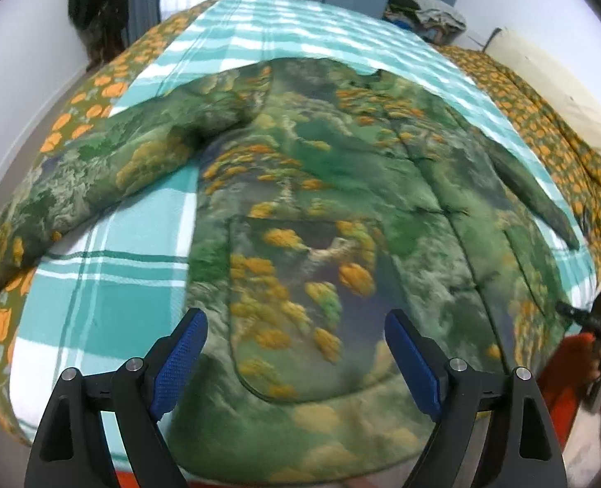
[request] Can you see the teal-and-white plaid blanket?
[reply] yes
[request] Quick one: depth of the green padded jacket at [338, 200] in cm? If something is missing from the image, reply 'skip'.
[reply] 23.9
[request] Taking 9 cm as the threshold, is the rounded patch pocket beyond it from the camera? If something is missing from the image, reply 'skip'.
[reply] yes
